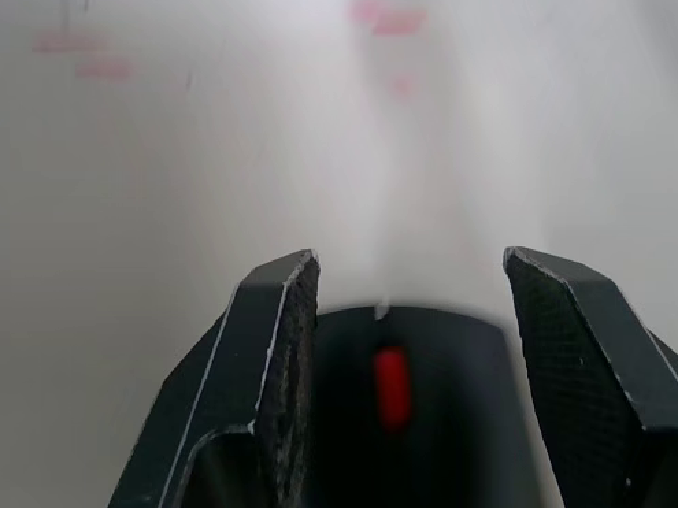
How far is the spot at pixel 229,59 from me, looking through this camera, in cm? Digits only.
15
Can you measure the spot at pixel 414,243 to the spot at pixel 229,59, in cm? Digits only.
7
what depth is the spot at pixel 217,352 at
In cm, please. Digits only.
7
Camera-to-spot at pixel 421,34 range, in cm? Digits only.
15
